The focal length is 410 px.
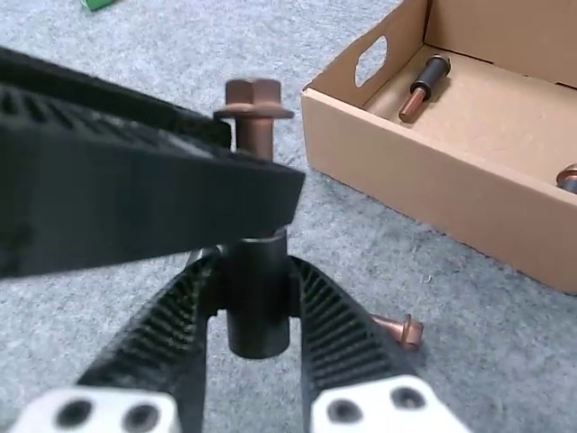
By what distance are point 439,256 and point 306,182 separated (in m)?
0.10

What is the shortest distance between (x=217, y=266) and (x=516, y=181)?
0.470 ft

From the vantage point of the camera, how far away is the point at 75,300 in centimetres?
25.6

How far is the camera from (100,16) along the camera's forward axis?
19.38 inches

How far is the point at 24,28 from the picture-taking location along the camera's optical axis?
0.51 metres

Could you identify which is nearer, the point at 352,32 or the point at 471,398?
the point at 471,398

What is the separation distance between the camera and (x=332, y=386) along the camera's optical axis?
0.279ft

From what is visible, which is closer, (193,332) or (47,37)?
(193,332)

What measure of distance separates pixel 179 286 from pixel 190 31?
1.305 ft

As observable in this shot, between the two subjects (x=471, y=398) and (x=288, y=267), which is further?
(x=471, y=398)

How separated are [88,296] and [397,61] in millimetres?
291

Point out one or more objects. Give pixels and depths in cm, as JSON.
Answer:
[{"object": "black sleeve", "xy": [257, 312], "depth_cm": 12.5}]

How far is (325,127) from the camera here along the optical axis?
25.0 cm

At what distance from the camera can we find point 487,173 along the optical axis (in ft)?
0.64

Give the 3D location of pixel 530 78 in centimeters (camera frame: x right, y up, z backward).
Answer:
(19.5, 10.5, -32.3)

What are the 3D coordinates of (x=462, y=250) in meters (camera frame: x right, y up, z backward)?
(0.107, -0.023, -0.244)

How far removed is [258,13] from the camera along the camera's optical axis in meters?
0.45

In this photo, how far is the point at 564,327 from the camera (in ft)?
0.69
